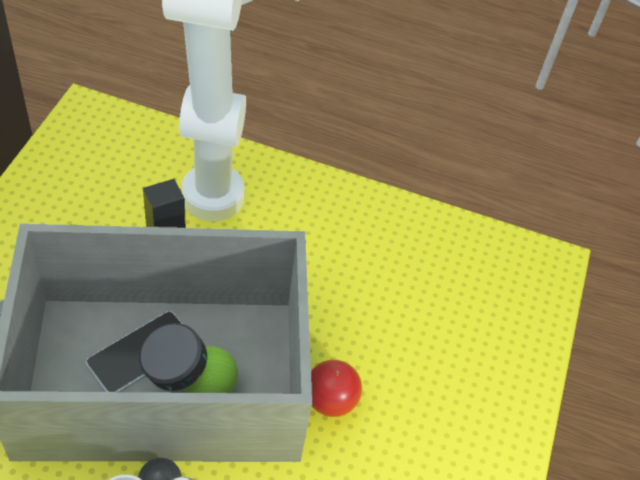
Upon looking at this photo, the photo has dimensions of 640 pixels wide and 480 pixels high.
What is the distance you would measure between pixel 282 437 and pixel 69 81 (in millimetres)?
1985

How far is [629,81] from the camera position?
3.09m

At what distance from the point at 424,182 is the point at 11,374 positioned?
1776 millimetres

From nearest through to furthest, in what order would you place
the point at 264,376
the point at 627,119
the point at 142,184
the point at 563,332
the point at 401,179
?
1. the point at 264,376
2. the point at 563,332
3. the point at 142,184
4. the point at 401,179
5. the point at 627,119

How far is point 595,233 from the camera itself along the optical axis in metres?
2.66

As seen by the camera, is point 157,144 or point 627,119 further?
point 627,119

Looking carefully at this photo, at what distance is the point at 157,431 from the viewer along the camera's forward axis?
1.12 metres

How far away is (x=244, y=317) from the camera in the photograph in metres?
1.34

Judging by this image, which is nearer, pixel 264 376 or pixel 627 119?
pixel 264 376

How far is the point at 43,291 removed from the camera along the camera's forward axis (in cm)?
130.3

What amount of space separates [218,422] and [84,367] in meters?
0.26

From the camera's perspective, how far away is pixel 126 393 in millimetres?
1063

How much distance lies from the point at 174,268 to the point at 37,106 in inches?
66.28

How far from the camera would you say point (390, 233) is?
146.6 cm

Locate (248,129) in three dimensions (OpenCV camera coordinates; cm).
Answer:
(-22.0, -34.0, 278.2)

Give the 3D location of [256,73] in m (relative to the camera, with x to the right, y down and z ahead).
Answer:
(-0.206, -0.541, 2.938)

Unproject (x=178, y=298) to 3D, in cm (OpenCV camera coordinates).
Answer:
(-20.9, 8.6, 133.2)

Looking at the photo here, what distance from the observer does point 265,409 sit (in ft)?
3.56

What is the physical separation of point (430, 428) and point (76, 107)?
819mm

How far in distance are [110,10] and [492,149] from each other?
136.1 cm

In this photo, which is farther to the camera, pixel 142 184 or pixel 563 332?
pixel 142 184

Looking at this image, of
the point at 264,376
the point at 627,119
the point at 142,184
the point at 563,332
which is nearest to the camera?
the point at 264,376

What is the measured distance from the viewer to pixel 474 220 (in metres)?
1.50
